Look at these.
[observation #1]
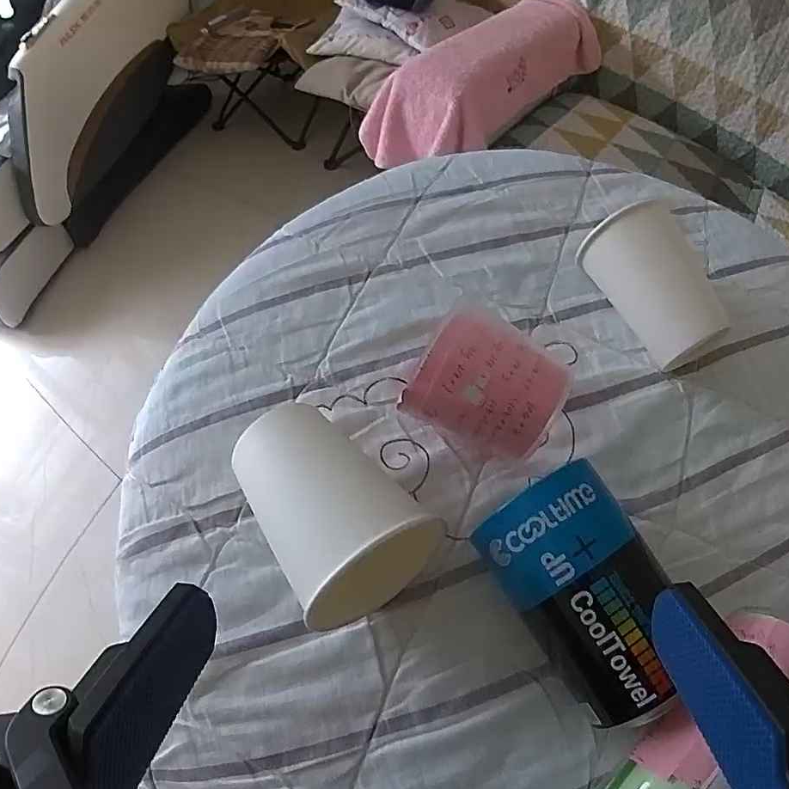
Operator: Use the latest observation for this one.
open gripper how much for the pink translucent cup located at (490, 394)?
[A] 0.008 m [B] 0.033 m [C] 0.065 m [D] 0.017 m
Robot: C
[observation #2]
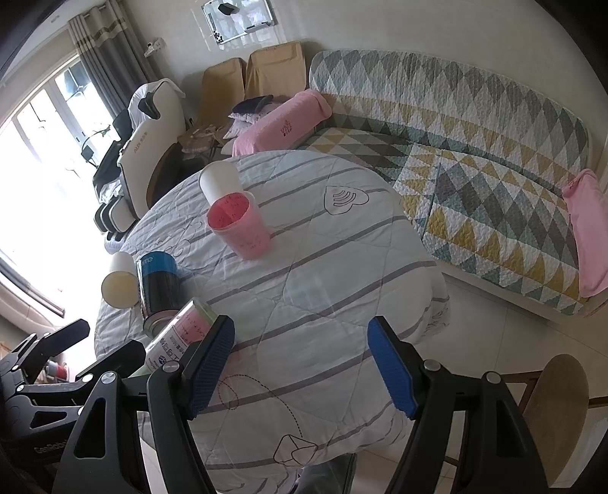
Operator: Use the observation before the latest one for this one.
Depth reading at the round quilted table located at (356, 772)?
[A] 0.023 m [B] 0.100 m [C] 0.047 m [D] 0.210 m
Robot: D
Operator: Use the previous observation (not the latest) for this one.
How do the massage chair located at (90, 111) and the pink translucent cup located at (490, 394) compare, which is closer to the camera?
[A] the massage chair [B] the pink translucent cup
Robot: B
